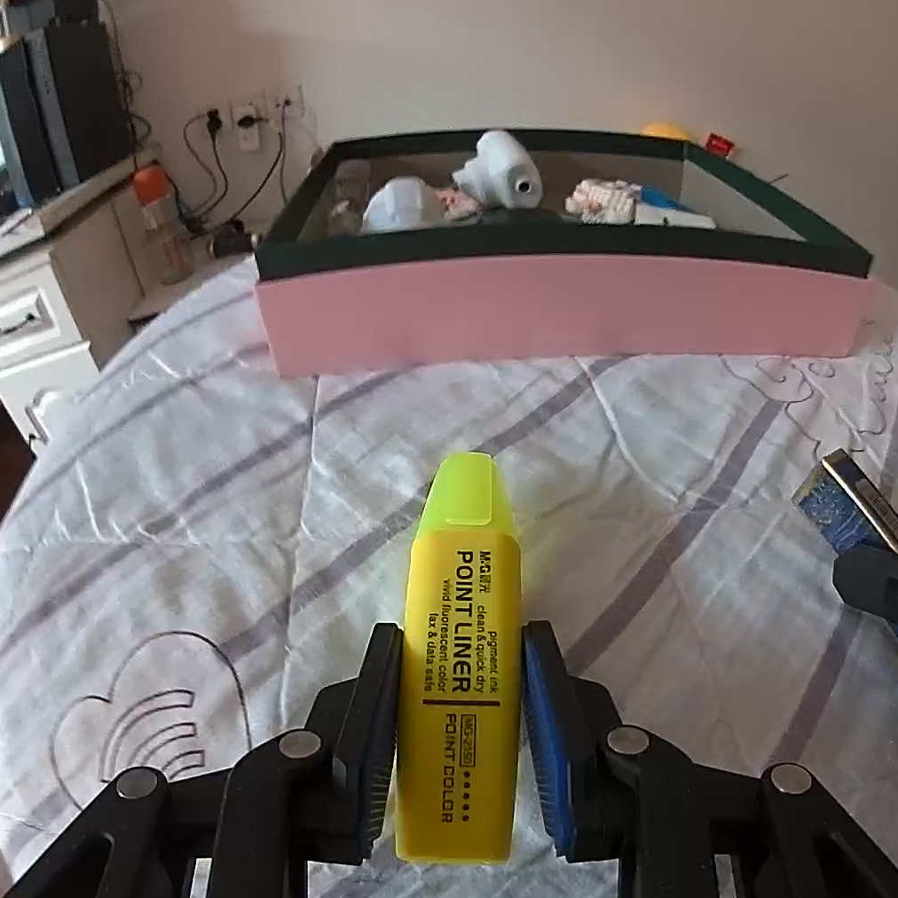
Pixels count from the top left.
More than 5.9cm wide: is that true of the yellow highlighter located at x=457, y=734? True or false?
False.
Give me the depth of the yellow highlighter located at x=457, y=734. (Unit: cm) Roughly is fine.
10cm.
